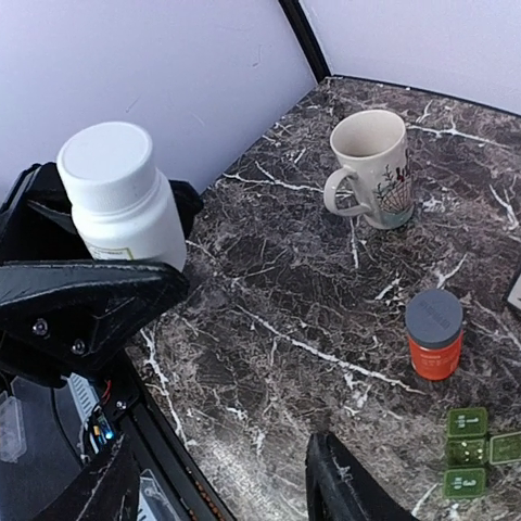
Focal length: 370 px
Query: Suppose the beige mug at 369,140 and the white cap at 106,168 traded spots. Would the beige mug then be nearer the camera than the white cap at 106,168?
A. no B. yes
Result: B
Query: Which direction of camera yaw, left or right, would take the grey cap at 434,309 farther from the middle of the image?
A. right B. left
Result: B
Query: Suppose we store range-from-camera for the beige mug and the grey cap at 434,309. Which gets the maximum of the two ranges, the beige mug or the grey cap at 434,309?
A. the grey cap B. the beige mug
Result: B
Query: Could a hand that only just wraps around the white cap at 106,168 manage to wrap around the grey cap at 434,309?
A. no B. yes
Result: A
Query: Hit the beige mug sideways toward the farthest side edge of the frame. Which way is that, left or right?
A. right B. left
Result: B
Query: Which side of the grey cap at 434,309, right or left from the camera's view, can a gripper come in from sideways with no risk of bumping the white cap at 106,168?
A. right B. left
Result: A
